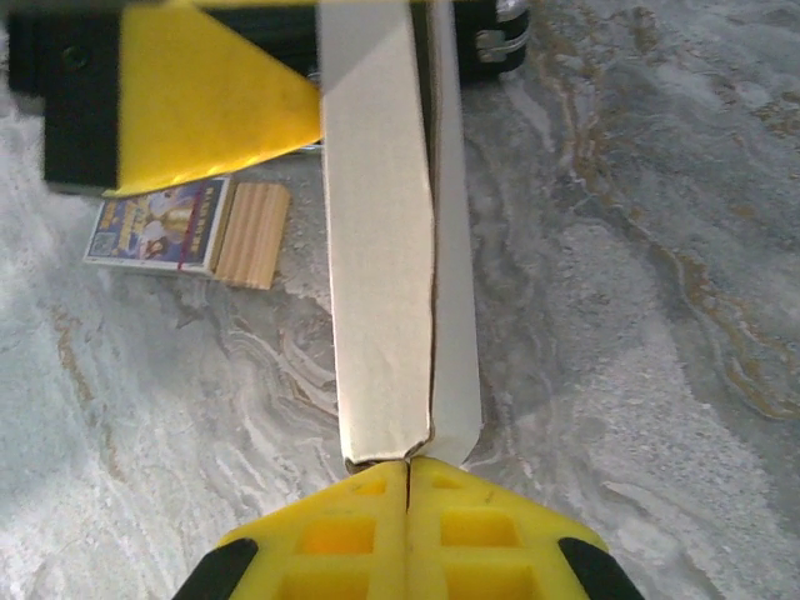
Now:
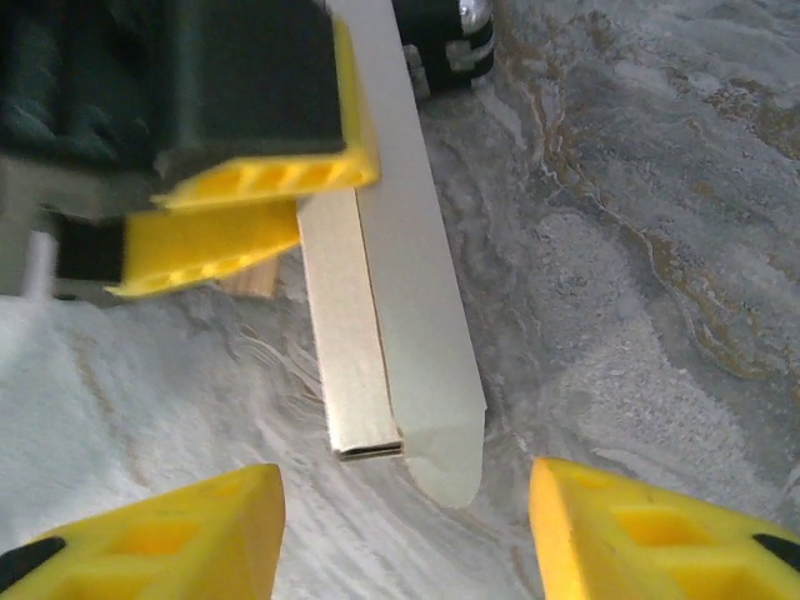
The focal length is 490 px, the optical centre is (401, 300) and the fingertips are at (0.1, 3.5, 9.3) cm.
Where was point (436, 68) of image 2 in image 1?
[467, 56]
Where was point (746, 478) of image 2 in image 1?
[768, 527]
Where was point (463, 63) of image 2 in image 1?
[493, 54]
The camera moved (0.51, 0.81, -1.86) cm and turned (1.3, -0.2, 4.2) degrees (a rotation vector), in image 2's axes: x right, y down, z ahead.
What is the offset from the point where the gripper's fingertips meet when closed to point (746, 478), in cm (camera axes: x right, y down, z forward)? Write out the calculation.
Same point in image 1: (768, 527)
Lens distortion: small
Corrected for the turn = (768, 527) rotated by (-1.3, 0.2, -4.2) degrees = (791, 513)
Disparity in x = 791 - 746 = 45 px
Pixels from centre = 791 - 401 = 390 px
Depth = (focal length * move right - pixels from centre * move ahead) / disparity = (490 * 0.51 - 390 * (-1.86)) / 45 = (249.9 - (-725.4)) / 45 = 975.3 / 45 = 21.7 cm
Right of the camera ~ 15.5 cm
Down from the camera ~ 8.0 cm
From the fingertips = (right, down, depth) - fingertips = (15.5, 8.0, 21.7) - (0.1, 3.5, 9.3) = (15.4, 4.5, 12.4) cm
Would closing now pinch that exact spot? no
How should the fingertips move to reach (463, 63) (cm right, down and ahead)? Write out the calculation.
Same point in image 1: (493, 54)
Lens distortion: small, but the parallax is too slight for a reliable depth
Depth ~ 27.4 cm
Right of the camera ~ 3.5 cm
Down from the camera ~ -13.4 cm
From the fingertips = (right, down, depth) - fingertips = (3.5, -13.4, 27.4) - (0.1, 3.5, 9.3) = (3.4, -16.9, 18.1) cm
Would closing now pinch that exact spot? no
